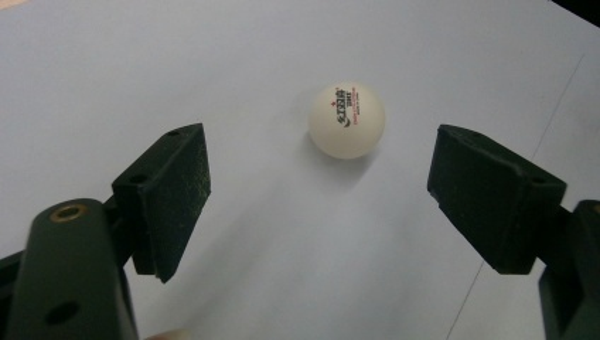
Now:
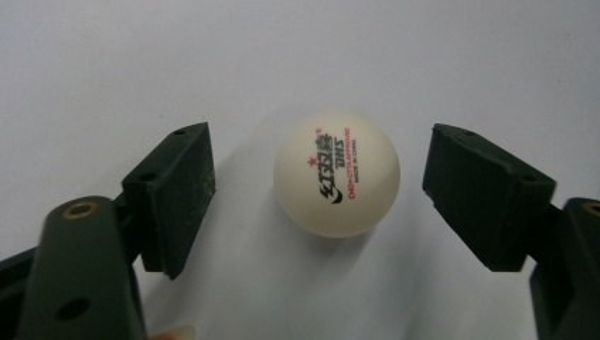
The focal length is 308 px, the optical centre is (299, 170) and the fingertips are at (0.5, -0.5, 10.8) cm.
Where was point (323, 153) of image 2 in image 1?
[340, 99]
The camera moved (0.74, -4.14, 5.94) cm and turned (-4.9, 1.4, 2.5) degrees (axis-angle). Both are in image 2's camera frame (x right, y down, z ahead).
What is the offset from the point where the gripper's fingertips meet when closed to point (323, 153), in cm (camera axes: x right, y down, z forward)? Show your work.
In image 1: (340, 99)
Lens distortion: small
Without the rotation = (340, 99) rotated by (4.9, -1.4, -2.5) degrees = (329, 69)
Shift in y = 69 - 153 = -84 px
Pixels from centre = 69 - 170 = -101 px
Depth = (focal length × move down - pixels from centre × move ahead) / shift = (308 × (-4.14) - (-101) × 5.94) / (-84) = (-1275.12 - (-599.94)) / (-84) = -675.18 / (-84) = 8.0 cm
Right of the camera = (x - centre x) × depth / focal length = (323 - 299) × 8.0 / 308 = 0.6 cm
Down from the camera = (y - centre y) × depth / focal length = (153 - 170) × 8.0 / 308 = -0.4 cm
Offset = (right, down, depth) - fingertips = (0.6, -0.4, 8.0) - (0.5, -0.5, 10.8) = (0.1, 0.1, -2.8) cm
Would closing now pinch that exact spot? maybe
